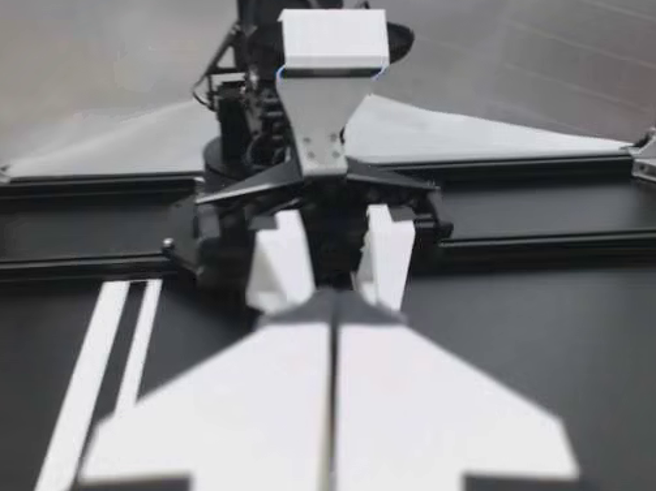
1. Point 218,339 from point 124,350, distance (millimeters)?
~69 mm
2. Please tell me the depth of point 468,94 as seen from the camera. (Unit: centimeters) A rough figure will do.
~100 cm
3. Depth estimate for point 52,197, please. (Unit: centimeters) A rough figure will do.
~84 cm
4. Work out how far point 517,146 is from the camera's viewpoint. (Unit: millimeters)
~961 mm
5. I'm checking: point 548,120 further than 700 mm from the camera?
yes
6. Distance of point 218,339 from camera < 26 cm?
no
